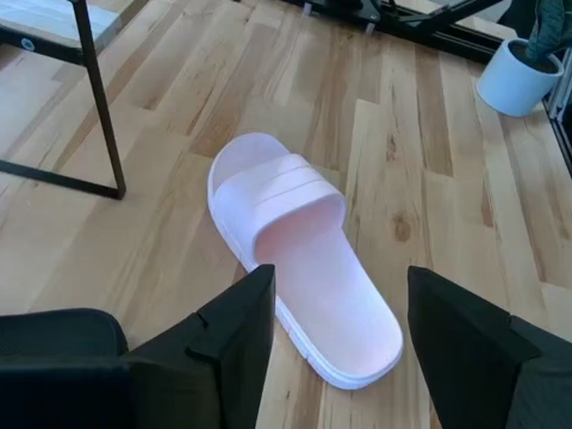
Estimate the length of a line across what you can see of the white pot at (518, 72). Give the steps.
Physical size ~ 9.6 cm
Opposite edges: (489, 60), (545, 95)
Size in pixels = sqrt((545 - 489)**2 + (95 - 60)**2) = 66 px
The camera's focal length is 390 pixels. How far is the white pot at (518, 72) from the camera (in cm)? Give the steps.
Depth = focal length * physical size / size in pixels = 390 * 9.6 / 66 = 56.7 cm
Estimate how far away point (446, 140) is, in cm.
51.9
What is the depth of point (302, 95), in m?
0.50
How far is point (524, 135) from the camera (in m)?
0.58
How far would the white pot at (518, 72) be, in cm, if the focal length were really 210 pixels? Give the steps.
Depth = focal length * physical size / size in pixels = 210 * 9.6 / 66 = 30.5 cm
